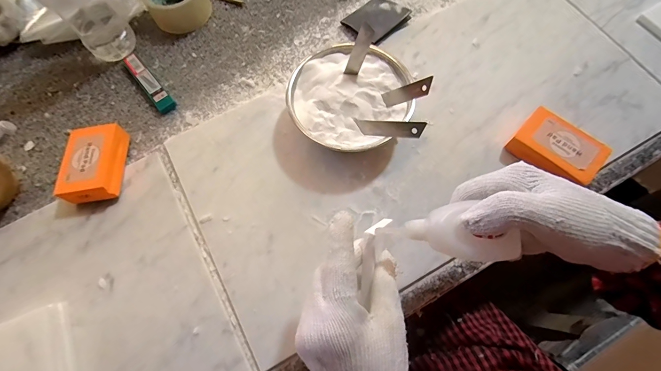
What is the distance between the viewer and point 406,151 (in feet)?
1.35

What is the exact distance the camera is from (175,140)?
1.422 ft

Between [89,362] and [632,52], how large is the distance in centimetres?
76.0

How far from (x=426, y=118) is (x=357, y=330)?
0.29 m

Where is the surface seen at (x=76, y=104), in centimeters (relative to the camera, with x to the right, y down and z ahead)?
(-36.0, -11.6, 46.6)

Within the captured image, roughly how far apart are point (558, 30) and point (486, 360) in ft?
1.54

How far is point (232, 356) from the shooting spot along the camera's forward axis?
0.34 meters

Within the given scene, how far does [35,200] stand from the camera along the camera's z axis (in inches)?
16.40

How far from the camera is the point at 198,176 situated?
40.9 centimetres

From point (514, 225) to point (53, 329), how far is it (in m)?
0.44

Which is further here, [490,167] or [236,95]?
[236,95]

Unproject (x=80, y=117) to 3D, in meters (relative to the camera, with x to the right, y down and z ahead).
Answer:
(-0.349, -0.095, 0.458)

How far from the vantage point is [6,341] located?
0.32m

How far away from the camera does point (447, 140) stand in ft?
1.36

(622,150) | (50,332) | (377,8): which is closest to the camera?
(50,332)

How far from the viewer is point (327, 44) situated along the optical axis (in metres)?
0.49

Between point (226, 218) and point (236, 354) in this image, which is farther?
point (226, 218)

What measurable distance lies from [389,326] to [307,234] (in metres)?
0.16

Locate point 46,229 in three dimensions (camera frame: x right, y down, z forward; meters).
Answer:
(-0.337, 0.053, 0.389)

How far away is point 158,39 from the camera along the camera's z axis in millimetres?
505

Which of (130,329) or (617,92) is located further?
(617,92)

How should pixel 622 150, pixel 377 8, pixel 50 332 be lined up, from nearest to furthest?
pixel 50 332 → pixel 622 150 → pixel 377 8

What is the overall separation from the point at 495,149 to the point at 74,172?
0.50 m
